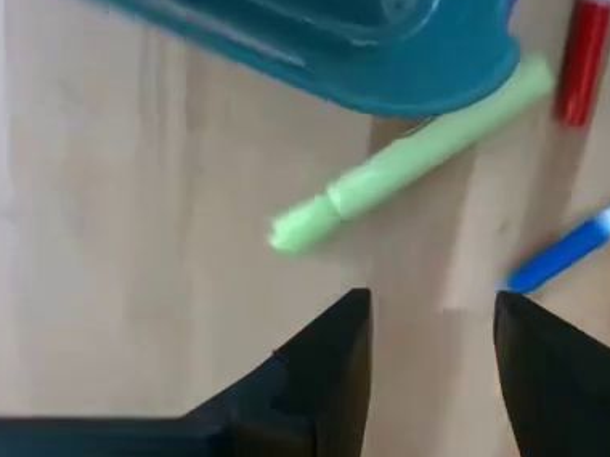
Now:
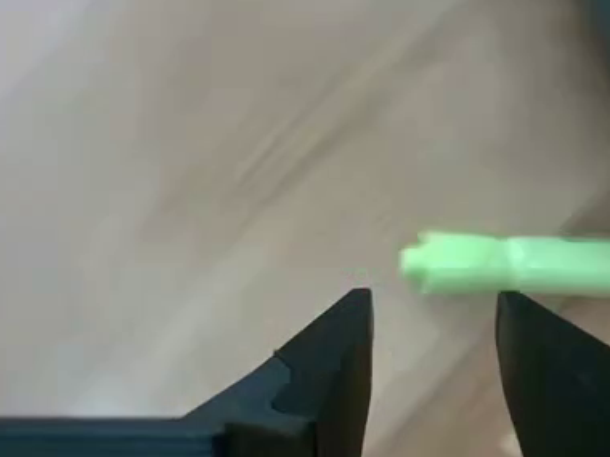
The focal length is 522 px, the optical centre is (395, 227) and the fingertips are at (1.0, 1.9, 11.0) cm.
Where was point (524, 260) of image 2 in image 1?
[341, 200]
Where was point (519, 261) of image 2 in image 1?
[339, 202]
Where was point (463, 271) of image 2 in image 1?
[305, 227]
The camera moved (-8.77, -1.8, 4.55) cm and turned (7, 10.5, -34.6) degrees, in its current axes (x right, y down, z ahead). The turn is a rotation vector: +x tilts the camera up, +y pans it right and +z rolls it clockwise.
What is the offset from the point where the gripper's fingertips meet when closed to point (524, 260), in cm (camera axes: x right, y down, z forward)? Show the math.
Match in image 1: (341, 200)
Lens distortion: small
Corrected for the turn = (341, 200) rotated by (-7, -10.5, 34.6) degrees = (254, 205)
Shift in x = 254 - 524 = -270 px
Pixels from centre = 254 - 395 = -141 px
Depth = (focal length · move right - pixels from centre · move ahead) / shift = (522 · (-8.77) - (-141) · 4.55) / (-270) = (-4577.94 - (-641.55)) / (-270) = -3936.39 / (-270) = 14.6 cm
Right of the camera = (x - centre x) · depth / focal length = (524 - 395) · 14.6 / 522 = 3.6 cm
Down from the camera = (y - centre y) · depth / focal length = (260 - 227) · 14.6 / 522 = 0.9 cm
From the fingertips = (right, down, depth) - fingertips = (3.6, 0.9, 14.6) - (1.0, 1.9, 11.0) = (2.6, -1.0, 3.6) cm
Would the fingertips close on that exact spot? no
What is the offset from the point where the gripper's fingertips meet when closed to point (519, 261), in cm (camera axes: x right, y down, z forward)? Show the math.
Match in image 1: (339, 202)
Lens distortion: small
Corrected for the turn = (339, 202) rotated by (-7, -10.5, 34.6) degrees = (251, 205)
Shift in x = 251 - 519 = -268 px
Pixels from centre = 251 - 395 = -144 px
Depth = (focal length · move right - pixels from centre · move ahead) / shift = (522 · (-8.77) - (-144) · 4.55) / (-268) = (-4577.94 - (-655.2)) / (-268) = -3922.74 / (-268) = 14.6 cm
Right of the camera = (x - centre x) · depth / focal length = (519 - 395) · 14.6 / 522 = 3.5 cm
Down from the camera = (y - centre y) · depth / focal length = (261 - 227) · 14.6 / 522 = 1.0 cm
From the fingertips = (right, down, depth) - fingertips = (3.5, 1.0, 14.6) - (1.0, 1.9, 11.0) = (2.5, -0.9, 3.6) cm
Would the fingertips close on that exact spot? no
